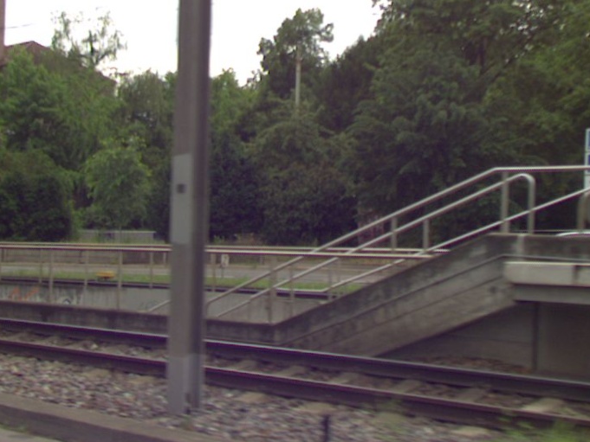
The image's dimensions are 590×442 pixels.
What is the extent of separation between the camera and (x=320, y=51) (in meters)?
56.8

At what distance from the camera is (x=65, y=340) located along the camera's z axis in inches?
437

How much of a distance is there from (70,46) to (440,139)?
39.5 meters

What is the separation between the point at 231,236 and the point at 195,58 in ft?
101

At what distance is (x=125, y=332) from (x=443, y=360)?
455cm

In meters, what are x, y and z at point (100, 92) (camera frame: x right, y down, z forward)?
(-12.64, -8.15, 55.16)

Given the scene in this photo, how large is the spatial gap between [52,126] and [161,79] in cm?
1038

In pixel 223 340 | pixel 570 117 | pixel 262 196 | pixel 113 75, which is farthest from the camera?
pixel 113 75

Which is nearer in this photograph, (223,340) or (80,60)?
(223,340)

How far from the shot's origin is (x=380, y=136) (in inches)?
1192

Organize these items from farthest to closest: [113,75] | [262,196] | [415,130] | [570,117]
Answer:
1. [113,75]
2. [262,196]
3. [570,117]
4. [415,130]

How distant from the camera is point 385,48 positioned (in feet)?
129

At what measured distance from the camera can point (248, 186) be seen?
37.8 m

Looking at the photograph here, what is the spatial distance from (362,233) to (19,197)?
3347cm

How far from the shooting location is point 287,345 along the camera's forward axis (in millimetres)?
10312

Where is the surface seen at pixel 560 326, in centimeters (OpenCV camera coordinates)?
(264, 103, 897)

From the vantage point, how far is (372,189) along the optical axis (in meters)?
32.0

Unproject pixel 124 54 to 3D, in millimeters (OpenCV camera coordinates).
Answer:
(-12786, -12043, 63407)

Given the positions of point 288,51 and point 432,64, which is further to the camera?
point 288,51

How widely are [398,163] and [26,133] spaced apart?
3367cm

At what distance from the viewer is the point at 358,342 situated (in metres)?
9.76

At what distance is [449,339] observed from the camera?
31.2 ft

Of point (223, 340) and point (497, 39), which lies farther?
point (497, 39)
